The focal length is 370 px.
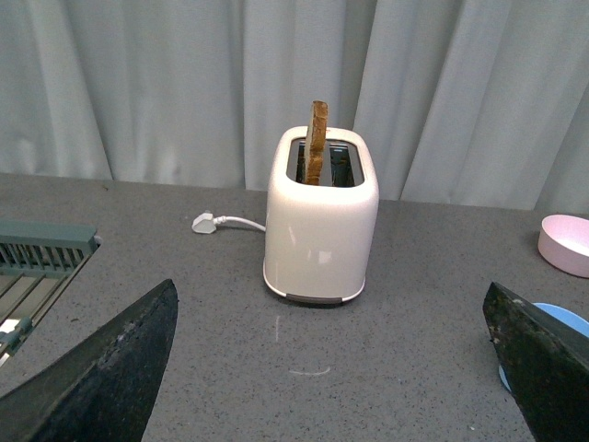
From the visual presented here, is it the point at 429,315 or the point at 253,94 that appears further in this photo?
the point at 253,94

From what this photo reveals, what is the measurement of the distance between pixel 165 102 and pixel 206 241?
0.277 meters

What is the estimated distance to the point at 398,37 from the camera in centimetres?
56.5

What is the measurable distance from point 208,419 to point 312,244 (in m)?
0.207

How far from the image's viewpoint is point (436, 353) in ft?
1.412

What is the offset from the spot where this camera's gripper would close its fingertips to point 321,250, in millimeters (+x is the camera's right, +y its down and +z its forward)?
(22, 10, 324)

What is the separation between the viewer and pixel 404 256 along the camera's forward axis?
58.1 centimetres

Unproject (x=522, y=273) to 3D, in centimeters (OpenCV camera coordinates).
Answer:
(35.3, 7.2, 56.3)

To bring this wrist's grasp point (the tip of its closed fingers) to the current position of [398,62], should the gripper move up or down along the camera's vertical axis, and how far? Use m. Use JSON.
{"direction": "up", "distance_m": 0.281}

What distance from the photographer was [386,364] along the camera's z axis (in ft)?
1.356

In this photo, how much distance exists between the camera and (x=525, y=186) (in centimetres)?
70.1

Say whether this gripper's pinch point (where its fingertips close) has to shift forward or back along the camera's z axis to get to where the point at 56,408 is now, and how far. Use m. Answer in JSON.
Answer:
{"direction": "back", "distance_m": 0.044}

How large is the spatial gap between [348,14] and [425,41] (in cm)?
13.1

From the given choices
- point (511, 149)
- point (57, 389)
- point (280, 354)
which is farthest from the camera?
point (511, 149)

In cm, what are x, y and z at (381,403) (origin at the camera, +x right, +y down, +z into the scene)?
(9.0, 18.2, 37.5)

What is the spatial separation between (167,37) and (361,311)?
0.529 metres

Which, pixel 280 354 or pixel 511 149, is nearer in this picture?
pixel 280 354

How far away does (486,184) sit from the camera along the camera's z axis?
2.309 feet

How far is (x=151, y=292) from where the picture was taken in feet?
0.295

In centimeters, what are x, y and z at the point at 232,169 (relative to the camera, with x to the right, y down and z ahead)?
(-12.2, -11.2, 72.9)

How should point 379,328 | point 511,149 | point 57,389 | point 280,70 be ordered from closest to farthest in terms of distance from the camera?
point 57,389
point 379,328
point 280,70
point 511,149

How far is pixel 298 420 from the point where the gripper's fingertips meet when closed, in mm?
306

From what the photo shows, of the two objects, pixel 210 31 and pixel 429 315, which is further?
pixel 210 31

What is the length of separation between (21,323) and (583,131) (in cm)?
92.1

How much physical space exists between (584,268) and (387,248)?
28.9cm

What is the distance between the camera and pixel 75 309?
1.502 ft

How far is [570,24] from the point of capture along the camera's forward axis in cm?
55.0
